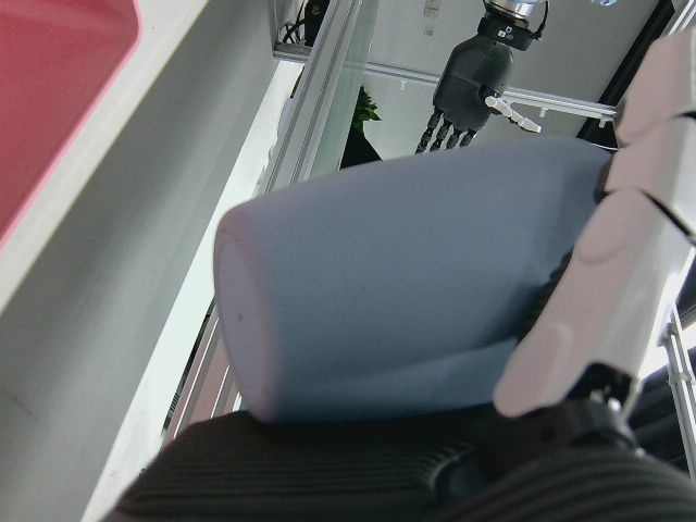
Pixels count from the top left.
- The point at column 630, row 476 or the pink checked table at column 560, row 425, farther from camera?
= can't see any pink checked table
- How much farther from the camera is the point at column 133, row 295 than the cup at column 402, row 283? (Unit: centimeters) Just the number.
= 51.7
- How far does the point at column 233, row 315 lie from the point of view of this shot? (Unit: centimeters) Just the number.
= 11.0
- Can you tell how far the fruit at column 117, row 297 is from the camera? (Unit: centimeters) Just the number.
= not found
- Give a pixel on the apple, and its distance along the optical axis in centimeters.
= not in view
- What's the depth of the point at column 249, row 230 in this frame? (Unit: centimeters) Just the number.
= 10.5
